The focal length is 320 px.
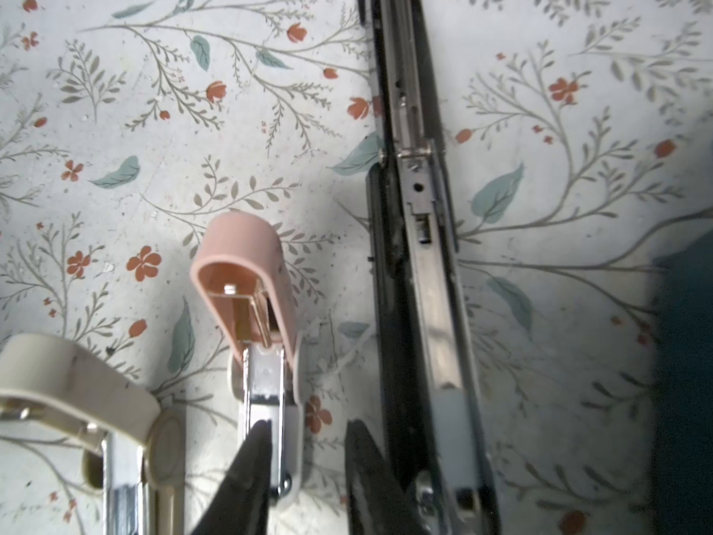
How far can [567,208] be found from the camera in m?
0.156

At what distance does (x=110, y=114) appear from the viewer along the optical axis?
0.155 meters

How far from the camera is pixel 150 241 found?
14.5 cm

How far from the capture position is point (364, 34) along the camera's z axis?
16.8 centimetres

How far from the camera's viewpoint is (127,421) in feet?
0.322

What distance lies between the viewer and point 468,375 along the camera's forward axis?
0.111 m

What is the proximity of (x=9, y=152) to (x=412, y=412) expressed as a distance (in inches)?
9.62

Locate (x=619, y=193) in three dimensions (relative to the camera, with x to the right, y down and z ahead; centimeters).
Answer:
(11.3, -3.1, 15.8)

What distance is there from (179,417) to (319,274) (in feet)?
0.283

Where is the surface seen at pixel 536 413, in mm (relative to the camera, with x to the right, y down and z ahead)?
(69, 54, 140)

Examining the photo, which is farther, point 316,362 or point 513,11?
point 513,11

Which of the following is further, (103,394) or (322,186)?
(322,186)

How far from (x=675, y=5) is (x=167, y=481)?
304 millimetres

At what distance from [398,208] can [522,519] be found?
119 mm

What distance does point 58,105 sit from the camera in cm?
15.5

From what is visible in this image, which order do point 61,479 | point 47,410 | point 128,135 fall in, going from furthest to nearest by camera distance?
point 128,135, point 61,479, point 47,410

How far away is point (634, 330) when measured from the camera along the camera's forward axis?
5.80 inches

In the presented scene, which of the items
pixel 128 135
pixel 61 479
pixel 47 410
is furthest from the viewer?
pixel 128 135

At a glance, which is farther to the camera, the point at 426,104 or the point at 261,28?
the point at 261,28

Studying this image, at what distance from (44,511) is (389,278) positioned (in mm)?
179

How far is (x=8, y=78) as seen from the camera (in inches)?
6.18

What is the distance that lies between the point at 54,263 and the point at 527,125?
24.2cm

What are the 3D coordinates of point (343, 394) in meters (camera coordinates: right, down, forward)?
(-0.007, 0.051, 0.138)
